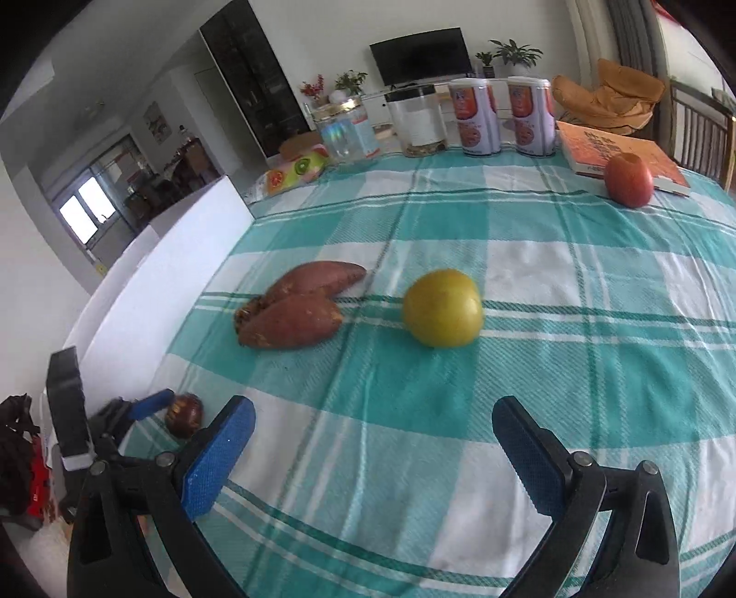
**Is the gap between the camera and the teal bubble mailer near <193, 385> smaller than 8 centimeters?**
No teal bubble mailer in this image.

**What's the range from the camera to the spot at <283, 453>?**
16.8 centimeters.

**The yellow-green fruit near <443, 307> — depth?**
15.5 centimeters.

